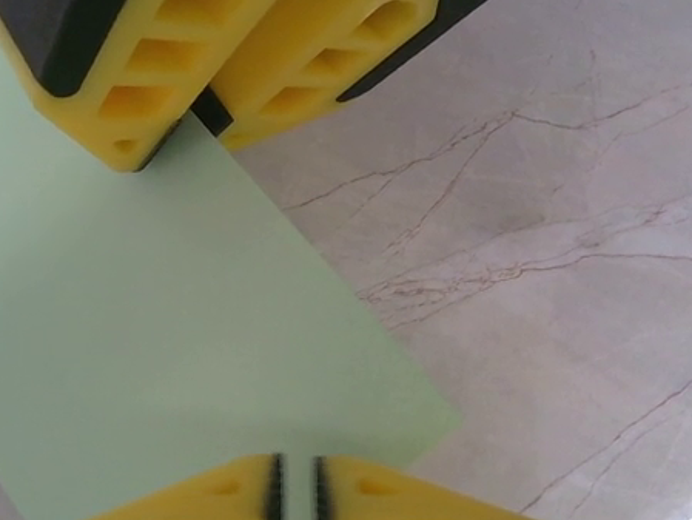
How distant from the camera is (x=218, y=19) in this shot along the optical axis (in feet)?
0.249

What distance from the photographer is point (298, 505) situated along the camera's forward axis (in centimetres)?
12.4

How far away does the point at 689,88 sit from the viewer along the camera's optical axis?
14.6 cm

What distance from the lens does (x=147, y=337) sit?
13.0cm

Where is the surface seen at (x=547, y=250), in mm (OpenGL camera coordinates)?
(45, 2, -141)

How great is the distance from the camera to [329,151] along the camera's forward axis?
149mm

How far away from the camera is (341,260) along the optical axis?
0.471ft

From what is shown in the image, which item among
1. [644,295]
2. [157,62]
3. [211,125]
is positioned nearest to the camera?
[157,62]

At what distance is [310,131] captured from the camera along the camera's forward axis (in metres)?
0.150

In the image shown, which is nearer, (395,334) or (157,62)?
(157,62)

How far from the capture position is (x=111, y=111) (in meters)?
0.089

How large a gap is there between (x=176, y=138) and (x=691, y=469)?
0.412 feet

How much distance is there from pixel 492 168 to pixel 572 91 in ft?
0.088

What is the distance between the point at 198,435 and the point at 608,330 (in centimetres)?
9.2

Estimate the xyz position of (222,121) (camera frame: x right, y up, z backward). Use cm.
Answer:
(-2.2, 2.5, -10.8)

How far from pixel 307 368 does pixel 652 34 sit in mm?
113

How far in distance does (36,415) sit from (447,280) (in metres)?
0.103

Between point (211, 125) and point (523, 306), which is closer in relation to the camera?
point (211, 125)

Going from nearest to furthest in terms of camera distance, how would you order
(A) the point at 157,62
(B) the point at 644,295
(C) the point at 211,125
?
(A) the point at 157,62 → (C) the point at 211,125 → (B) the point at 644,295

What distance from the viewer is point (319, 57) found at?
10.3 cm

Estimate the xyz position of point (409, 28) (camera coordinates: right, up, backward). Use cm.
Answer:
(1.0, 3.7, -9.9)

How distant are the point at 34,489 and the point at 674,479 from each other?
141 millimetres

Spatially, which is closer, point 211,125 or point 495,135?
point 211,125
